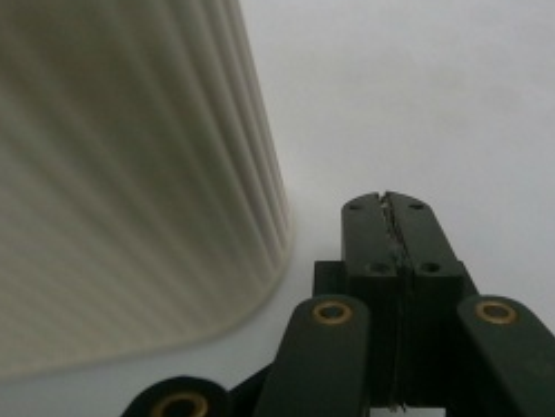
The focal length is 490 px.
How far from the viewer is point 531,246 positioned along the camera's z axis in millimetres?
116

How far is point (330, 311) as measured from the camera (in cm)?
7.1

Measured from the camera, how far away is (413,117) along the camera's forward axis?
5.50 inches

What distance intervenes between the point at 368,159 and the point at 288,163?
23 mm

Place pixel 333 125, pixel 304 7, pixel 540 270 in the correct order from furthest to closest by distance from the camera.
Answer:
pixel 304 7 → pixel 333 125 → pixel 540 270

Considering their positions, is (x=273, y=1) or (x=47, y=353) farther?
(x=273, y=1)

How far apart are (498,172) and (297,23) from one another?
8.4cm

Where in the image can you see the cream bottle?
(59, 148)

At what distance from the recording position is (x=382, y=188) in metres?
0.130

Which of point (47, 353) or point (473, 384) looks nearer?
point (473, 384)

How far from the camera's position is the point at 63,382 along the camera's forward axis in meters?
0.119

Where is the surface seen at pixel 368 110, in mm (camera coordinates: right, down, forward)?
(28, -29, 143)

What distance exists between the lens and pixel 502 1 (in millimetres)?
157

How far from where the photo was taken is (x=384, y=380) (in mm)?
77

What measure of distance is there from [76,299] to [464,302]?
0.071m

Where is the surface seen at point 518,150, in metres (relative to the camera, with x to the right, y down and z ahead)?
(0.068, -0.016, 0.129)

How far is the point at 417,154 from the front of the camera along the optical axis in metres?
0.134

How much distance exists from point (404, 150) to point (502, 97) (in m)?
0.036
